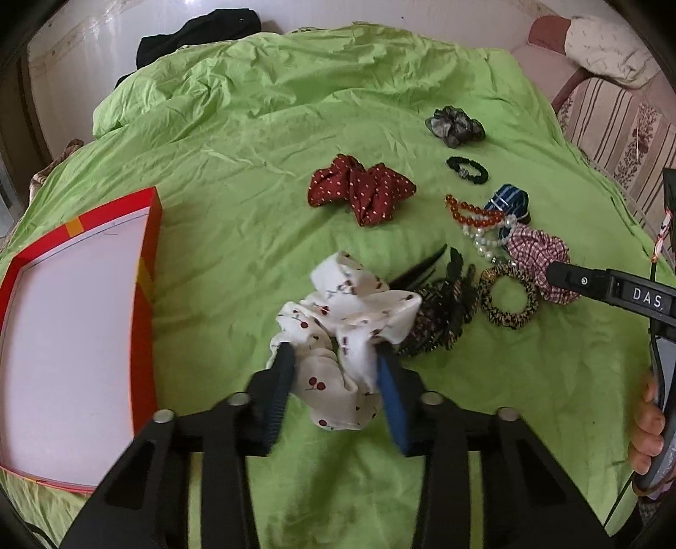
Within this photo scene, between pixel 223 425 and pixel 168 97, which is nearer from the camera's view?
pixel 223 425

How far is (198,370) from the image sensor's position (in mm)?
133

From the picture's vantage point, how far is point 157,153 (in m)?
0.31

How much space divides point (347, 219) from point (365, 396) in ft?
0.48

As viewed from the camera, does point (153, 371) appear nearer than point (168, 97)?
Yes

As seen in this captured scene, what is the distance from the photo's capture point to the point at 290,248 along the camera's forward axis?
191 millimetres

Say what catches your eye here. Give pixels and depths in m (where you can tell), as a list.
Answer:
- box (76, 338)
- green sheet (254, 178): 0.253 m
- plaid scrunchie (537, 258): 0.160 m
- white cherry scrunchie (347, 313): 0.115 m
- cherry-print scrunchie (338, 338): 0.110 m
- beaded bracelets (478, 220)

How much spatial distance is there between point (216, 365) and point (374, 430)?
95mm

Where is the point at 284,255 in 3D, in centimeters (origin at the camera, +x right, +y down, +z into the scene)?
(-3.8, -1.9, 18.7)

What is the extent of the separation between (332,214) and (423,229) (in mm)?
77

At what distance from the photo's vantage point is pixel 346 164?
21.9 centimetres

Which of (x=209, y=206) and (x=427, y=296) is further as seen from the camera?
(x=209, y=206)

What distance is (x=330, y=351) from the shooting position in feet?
0.36

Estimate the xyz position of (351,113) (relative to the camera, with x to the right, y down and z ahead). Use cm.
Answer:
(2.6, -27.9, 36.5)

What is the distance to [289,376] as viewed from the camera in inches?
3.58

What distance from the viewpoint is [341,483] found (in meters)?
0.10

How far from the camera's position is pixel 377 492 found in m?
0.09

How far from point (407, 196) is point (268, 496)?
0.763 feet
